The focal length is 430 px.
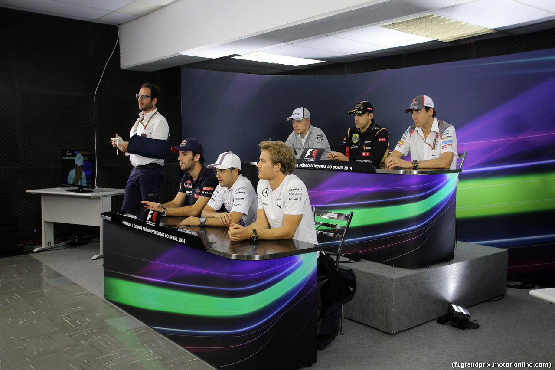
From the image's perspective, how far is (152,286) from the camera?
2.99 m

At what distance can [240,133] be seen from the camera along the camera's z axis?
6.18 m

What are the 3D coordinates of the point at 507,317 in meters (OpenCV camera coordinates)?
(1.80, 1.04, 3.38)

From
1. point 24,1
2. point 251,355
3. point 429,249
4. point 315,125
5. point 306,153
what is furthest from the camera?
point 315,125

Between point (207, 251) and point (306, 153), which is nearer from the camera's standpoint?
point (207, 251)

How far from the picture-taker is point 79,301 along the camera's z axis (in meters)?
3.56

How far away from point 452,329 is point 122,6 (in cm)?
488

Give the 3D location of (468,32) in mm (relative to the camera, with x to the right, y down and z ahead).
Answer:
(2226, -1782, 5043)

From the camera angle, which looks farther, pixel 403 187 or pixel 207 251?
pixel 403 187

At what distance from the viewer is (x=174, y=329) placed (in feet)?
9.24

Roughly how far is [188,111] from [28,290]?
2.94 metres

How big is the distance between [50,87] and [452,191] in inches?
200

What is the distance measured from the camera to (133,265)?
10.5 ft

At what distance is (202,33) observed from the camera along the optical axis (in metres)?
4.66

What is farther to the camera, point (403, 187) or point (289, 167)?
point (403, 187)

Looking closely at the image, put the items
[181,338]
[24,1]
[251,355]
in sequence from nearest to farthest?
[251,355]
[181,338]
[24,1]

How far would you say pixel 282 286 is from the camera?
2.36 meters

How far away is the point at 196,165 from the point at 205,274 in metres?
1.33

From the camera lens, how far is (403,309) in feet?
10.1

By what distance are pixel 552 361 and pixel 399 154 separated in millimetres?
1980

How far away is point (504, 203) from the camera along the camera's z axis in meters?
4.61

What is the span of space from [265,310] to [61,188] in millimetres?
4158

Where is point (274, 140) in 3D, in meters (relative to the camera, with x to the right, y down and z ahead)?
(-0.04, -0.67, 6.50)
